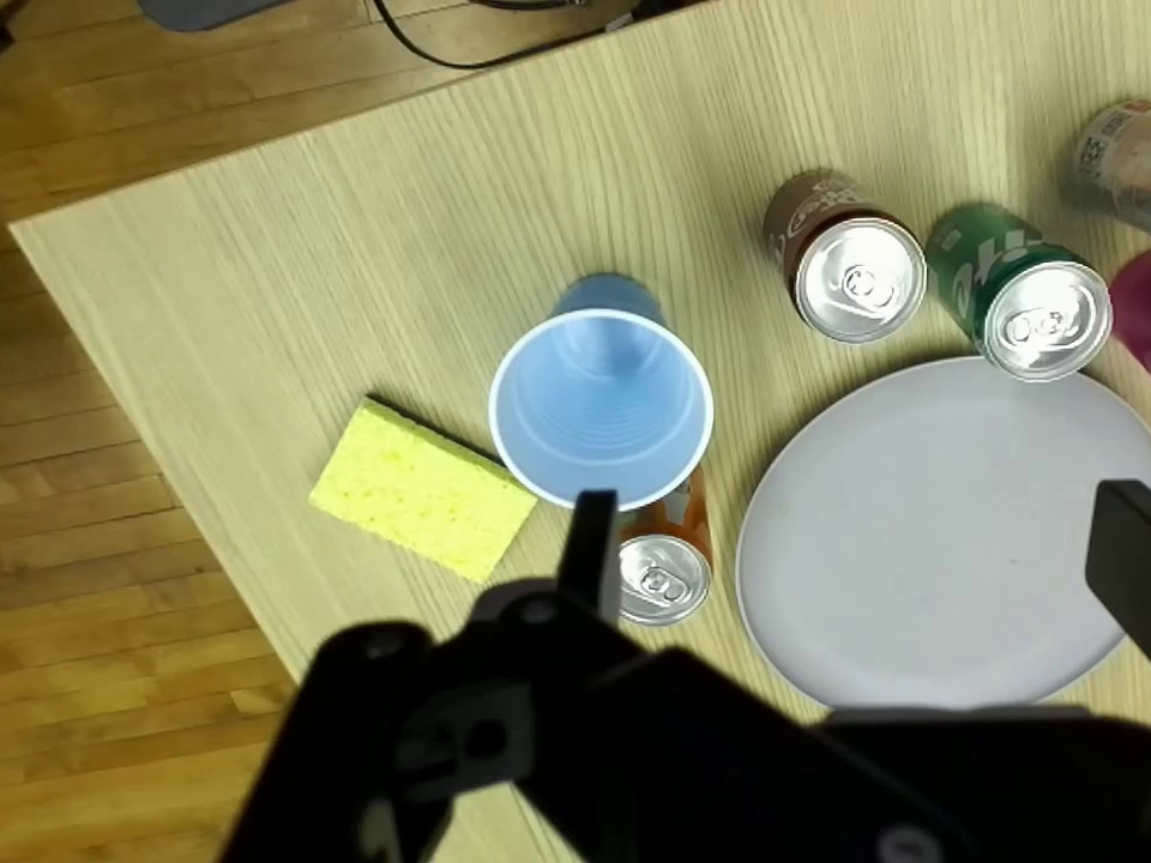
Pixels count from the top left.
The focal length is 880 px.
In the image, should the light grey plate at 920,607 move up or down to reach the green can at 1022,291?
Up
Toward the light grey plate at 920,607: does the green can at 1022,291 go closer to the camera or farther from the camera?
Farther
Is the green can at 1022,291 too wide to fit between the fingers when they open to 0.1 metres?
No
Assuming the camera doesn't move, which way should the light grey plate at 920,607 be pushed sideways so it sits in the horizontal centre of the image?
Left
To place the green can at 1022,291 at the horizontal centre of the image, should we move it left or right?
Left
